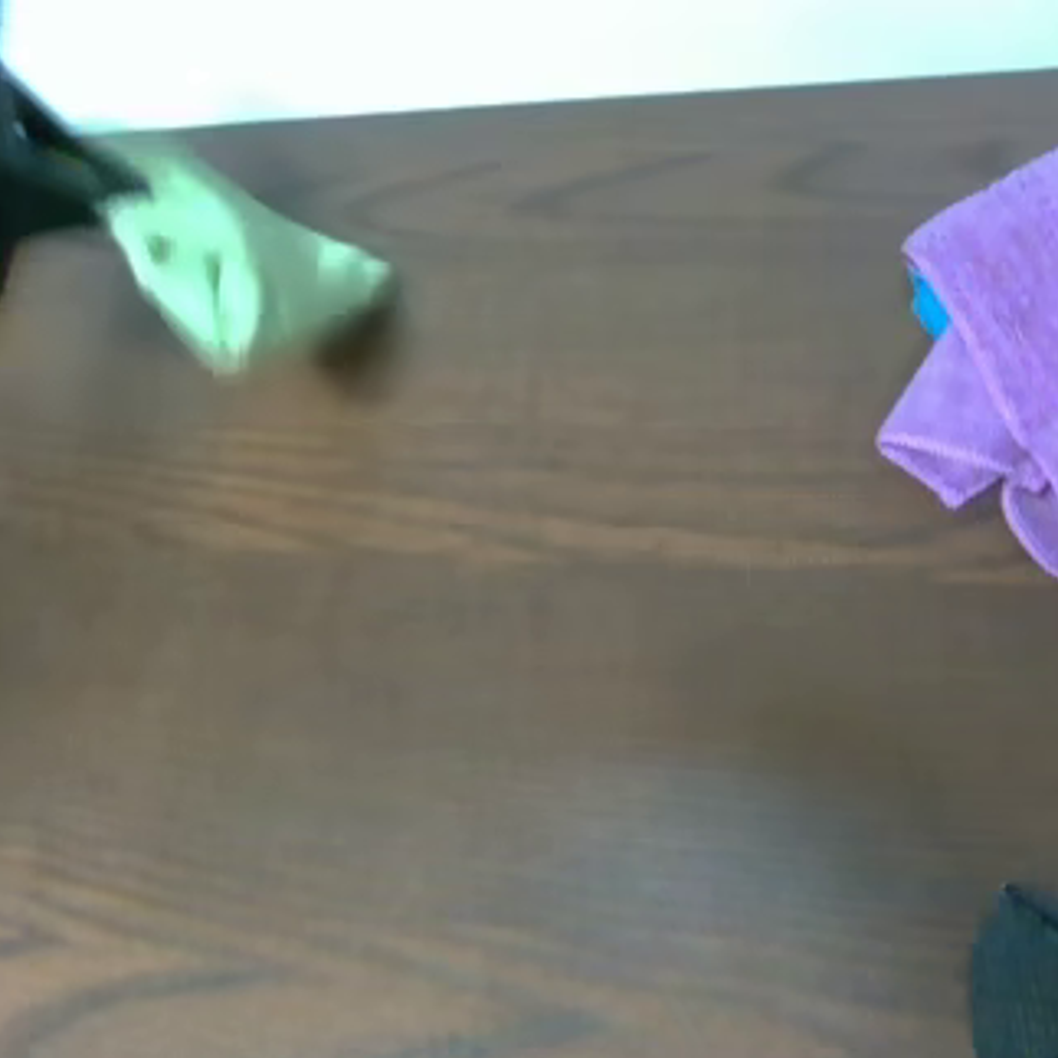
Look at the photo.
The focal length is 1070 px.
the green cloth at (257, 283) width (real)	2.6 inches
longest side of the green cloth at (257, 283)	4.2 inches
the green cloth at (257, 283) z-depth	17.2 inches
